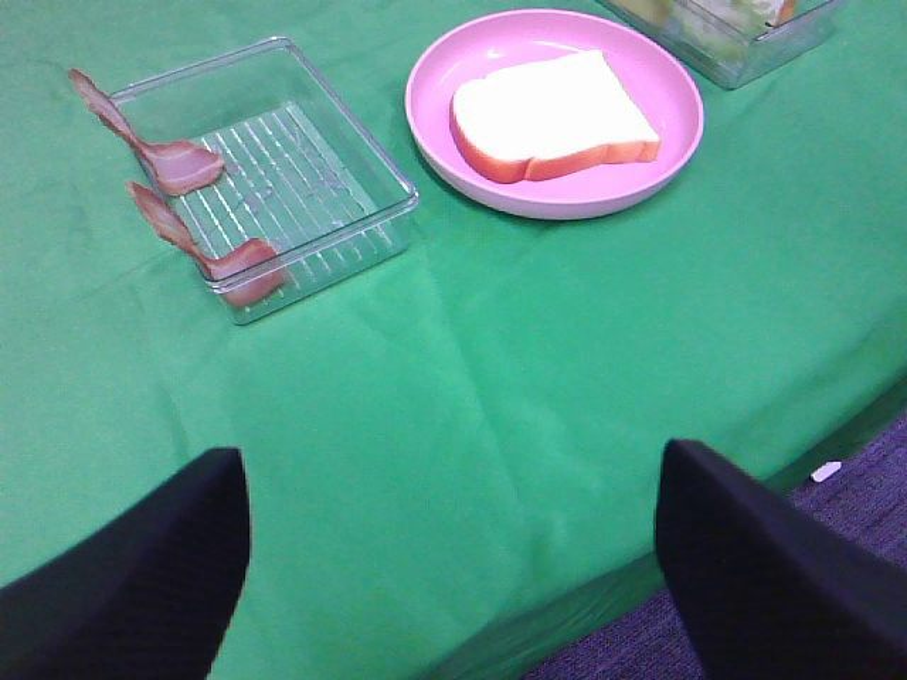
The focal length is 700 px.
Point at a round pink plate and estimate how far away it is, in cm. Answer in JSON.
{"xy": [489, 43], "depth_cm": 55.3}
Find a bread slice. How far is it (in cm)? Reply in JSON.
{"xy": [559, 116], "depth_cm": 49.3}
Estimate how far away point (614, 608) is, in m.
0.367
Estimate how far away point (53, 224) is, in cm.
46.2
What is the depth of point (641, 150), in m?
0.490
